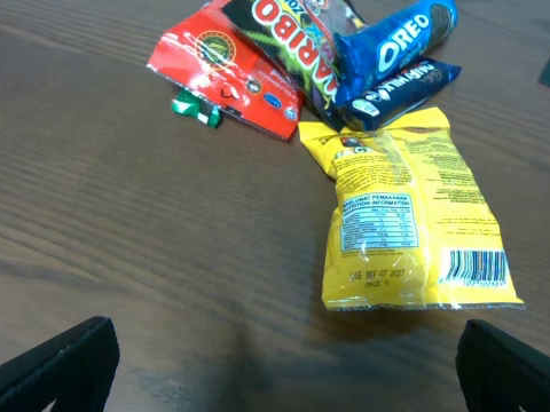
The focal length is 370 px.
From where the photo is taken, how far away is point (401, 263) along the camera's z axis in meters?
0.190

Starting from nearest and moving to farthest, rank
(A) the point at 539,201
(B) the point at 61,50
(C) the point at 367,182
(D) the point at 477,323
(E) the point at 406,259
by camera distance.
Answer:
(D) the point at 477,323 < (E) the point at 406,259 < (C) the point at 367,182 < (A) the point at 539,201 < (B) the point at 61,50

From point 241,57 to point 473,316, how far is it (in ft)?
0.752

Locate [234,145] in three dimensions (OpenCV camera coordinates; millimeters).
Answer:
(-30, -44, 274)

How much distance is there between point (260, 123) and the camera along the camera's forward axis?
0.893ft

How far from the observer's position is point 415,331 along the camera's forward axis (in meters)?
0.205

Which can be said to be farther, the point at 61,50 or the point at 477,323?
the point at 61,50

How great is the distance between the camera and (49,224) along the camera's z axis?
22.7cm

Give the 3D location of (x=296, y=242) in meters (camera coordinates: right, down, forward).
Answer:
(0.013, 0.022, 0.232)

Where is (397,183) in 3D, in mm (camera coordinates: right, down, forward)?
(70, -13, 210)

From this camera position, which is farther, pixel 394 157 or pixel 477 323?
pixel 394 157

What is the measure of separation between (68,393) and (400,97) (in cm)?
27.7

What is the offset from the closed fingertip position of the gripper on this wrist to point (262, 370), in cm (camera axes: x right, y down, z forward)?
(-0.8, 5.0, 9.3)

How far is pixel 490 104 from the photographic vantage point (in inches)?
12.77

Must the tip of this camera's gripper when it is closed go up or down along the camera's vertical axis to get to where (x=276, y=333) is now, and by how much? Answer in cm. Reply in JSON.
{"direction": "down", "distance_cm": 3.5}

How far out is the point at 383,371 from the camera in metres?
0.192

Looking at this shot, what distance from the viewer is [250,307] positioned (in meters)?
0.207

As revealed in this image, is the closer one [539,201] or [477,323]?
[477,323]

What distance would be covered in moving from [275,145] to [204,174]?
0.057 meters

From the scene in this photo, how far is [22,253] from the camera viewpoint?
0.216 metres

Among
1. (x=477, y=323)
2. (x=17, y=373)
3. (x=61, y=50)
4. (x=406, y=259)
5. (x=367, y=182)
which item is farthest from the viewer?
(x=61, y=50)

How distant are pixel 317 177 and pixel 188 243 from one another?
99 mm

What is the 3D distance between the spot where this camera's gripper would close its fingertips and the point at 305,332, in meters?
0.112

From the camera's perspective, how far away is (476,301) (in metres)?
0.193

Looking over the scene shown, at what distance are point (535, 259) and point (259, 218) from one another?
0.182 metres

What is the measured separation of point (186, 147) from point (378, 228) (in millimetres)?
151

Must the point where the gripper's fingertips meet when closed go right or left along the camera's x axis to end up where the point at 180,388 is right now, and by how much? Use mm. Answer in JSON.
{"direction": "left", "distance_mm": 48}
